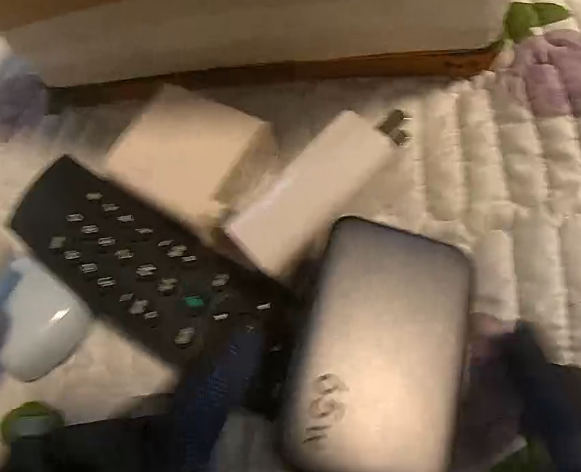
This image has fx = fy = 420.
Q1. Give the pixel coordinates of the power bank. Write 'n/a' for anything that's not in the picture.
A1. 376,358

